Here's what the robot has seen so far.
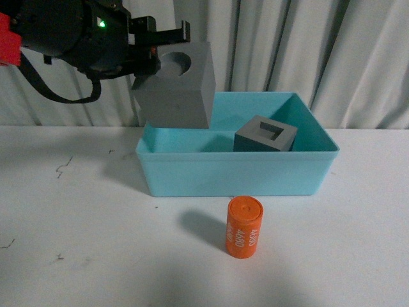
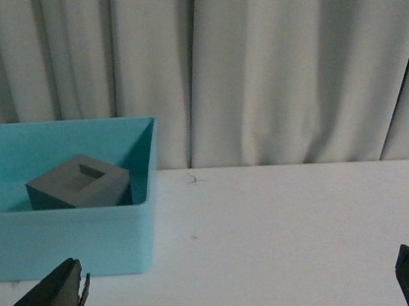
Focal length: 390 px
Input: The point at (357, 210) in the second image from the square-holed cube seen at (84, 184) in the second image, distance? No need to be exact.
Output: 0.37m
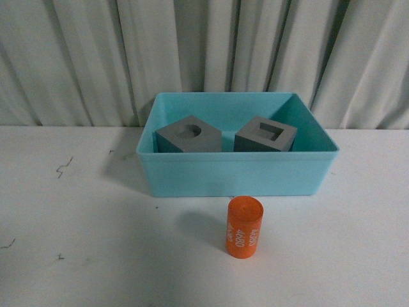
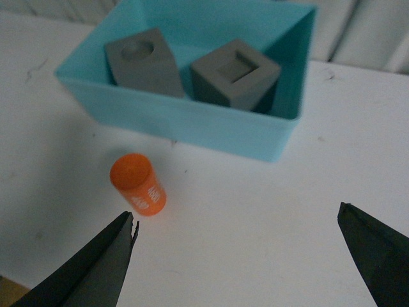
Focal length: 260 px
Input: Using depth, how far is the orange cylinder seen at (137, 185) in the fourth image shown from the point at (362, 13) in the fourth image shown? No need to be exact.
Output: 0.40m
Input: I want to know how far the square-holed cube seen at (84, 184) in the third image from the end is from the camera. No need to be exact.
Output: 0.48m
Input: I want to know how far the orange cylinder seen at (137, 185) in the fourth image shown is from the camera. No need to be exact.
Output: 0.26m
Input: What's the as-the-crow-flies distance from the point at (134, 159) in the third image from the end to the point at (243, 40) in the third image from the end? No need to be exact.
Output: 0.24m
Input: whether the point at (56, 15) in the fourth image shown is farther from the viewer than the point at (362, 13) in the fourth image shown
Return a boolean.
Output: True
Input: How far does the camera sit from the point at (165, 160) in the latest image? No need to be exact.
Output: 0.37m
